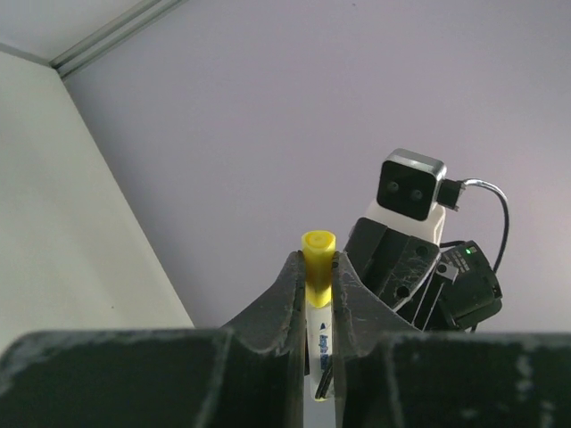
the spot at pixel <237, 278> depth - 31.8 inches
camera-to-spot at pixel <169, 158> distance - 31.8 inches
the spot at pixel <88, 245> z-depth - 24.7 inches
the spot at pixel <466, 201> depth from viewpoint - 27.3 inches
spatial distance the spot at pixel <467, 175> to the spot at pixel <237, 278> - 19.7 inches
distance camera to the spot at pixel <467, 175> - 27.3 inches
